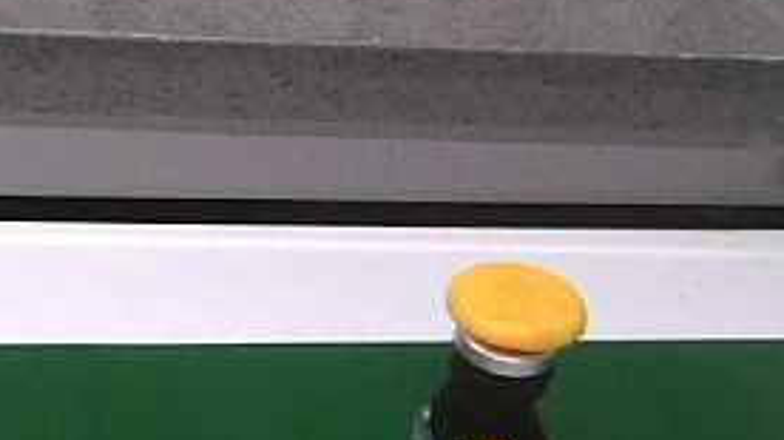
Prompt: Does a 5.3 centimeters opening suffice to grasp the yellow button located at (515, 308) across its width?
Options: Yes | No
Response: Yes

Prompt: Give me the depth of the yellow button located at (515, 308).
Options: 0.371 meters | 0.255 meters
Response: 0.371 meters

